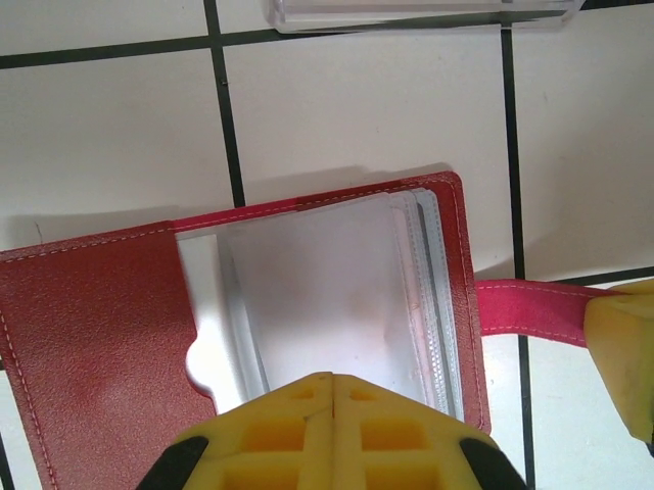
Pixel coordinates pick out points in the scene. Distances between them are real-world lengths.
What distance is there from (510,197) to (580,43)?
0.194 ft

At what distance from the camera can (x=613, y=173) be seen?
0.492 ft

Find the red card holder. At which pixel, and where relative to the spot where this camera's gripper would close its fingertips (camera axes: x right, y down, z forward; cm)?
(92, 336), offset (-7.7, -0.5, 3.7)

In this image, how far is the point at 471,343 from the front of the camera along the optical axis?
15.0cm

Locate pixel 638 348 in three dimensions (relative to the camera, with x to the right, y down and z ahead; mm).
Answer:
(75, 24, 96)

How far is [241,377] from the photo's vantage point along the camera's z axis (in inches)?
5.55

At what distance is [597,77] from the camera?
0.144 metres

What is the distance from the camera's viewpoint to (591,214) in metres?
0.152

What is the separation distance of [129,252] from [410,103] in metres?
0.107

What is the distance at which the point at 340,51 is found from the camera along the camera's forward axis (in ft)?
0.448

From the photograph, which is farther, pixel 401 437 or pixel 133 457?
pixel 133 457

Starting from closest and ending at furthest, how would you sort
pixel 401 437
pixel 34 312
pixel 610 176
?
1. pixel 401 437
2. pixel 34 312
3. pixel 610 176

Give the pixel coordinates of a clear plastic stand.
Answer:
[420, 12]

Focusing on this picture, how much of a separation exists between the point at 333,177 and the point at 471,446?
100 millimetres

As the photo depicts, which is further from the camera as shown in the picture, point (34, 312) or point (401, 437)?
point (34, 312)

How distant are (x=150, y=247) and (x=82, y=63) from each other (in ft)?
0.211

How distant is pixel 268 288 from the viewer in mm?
138

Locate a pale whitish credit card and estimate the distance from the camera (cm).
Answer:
(317,296), 13.9 cm

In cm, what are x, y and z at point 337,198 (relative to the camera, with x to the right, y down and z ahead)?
(0.4, -1.7, 14.1)

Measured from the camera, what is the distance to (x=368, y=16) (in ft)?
0.444
